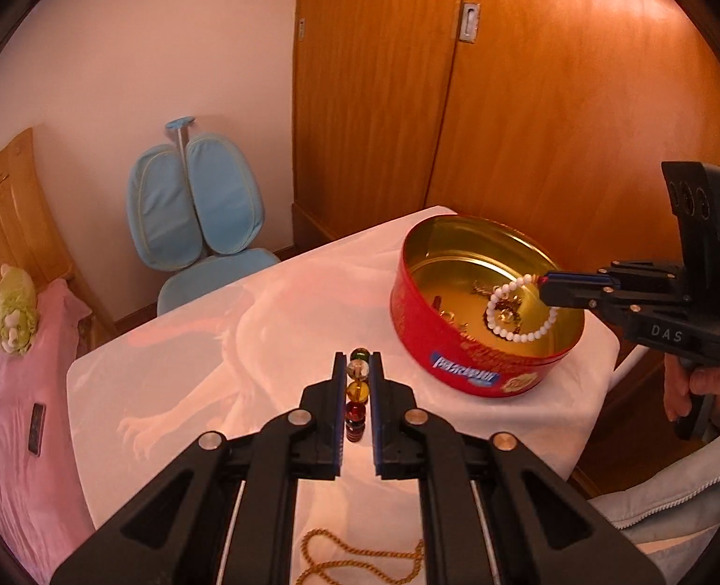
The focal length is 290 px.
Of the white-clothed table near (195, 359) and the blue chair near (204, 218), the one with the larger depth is the blue chair.
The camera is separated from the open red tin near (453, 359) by 27.6 cm.
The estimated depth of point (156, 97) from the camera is 62.7 cm.
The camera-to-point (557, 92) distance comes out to 32.8 cm.
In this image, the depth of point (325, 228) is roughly 116.1 cm.
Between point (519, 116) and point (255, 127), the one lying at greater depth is point (255, 127).
